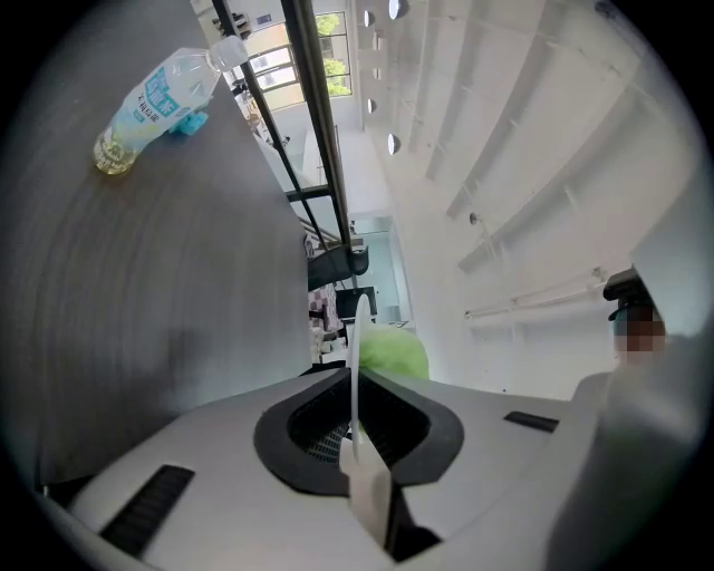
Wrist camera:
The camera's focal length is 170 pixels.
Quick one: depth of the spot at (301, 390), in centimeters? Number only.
7.5
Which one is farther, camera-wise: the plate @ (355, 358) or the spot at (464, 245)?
spot at (464, 245)
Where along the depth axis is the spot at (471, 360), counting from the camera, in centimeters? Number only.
293.3
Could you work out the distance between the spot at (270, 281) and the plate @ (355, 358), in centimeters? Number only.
49.7
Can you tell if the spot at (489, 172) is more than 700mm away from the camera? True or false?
True.
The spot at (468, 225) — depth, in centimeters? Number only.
267.9
